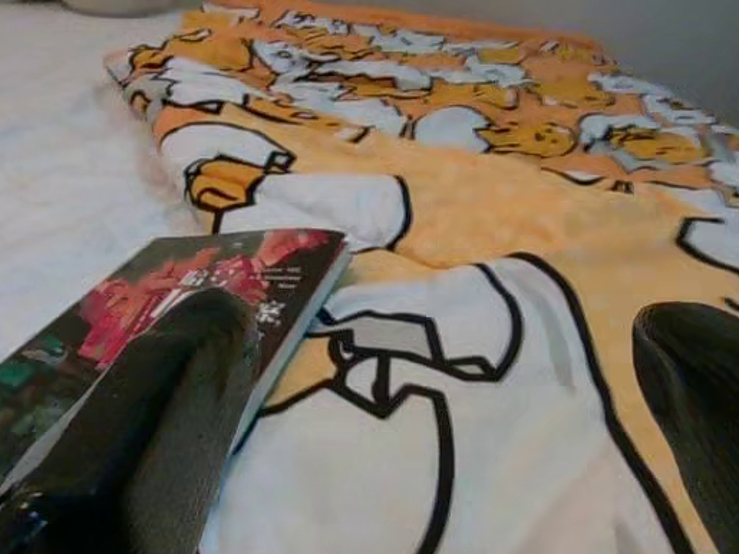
Taking the spot at pixel (161, 279) as the reference, the spot at pixel (6, 112) is farther away by 26.3 centimetres.
The range from the camera to the spot at pixel (574, 139) is 63.8 centimetres.
In this image, the depth of the spot at pixel (396, 292) is roughly 30.0 centimetres.
The z-distance from the camera to the spot at pixel (630, 142) is 64.2 centimetres.
The spot at pixel (643, 208) lies at roughly 36.5 centimetres from the camera.
Between the spot at pixel (607, 327) and the spot at pixel (6, 112), the distance is 60.7 centimetres.
The spot at pixel (607, 327) is at a depth of 26.1 centimetres.
